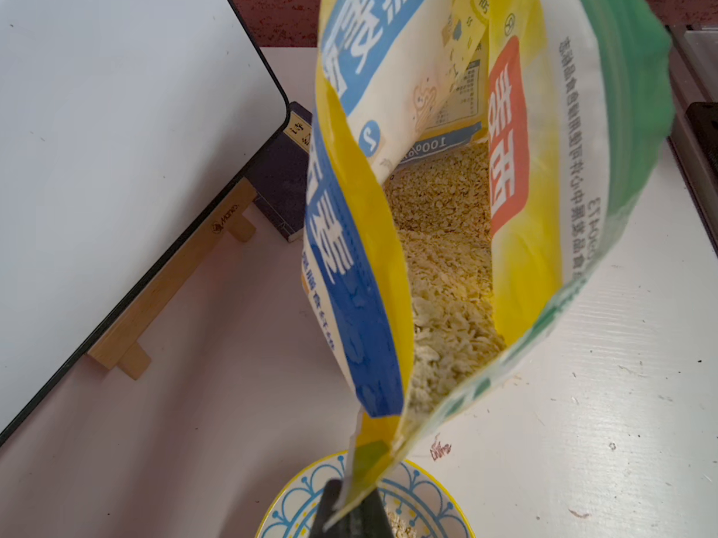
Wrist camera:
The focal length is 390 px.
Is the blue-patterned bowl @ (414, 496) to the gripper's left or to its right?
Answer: right
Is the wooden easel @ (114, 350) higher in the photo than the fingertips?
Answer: yes
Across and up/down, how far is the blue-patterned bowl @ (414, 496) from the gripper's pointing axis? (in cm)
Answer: right: 3.7cm, down: 12.4cm
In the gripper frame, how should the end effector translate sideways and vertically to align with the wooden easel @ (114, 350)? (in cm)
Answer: left: 17.3cm, down: 9.0cm
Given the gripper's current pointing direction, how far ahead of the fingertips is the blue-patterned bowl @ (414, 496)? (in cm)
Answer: approx. 8.7cm
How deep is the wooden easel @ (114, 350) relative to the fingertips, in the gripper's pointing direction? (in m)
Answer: approx. 0.172m
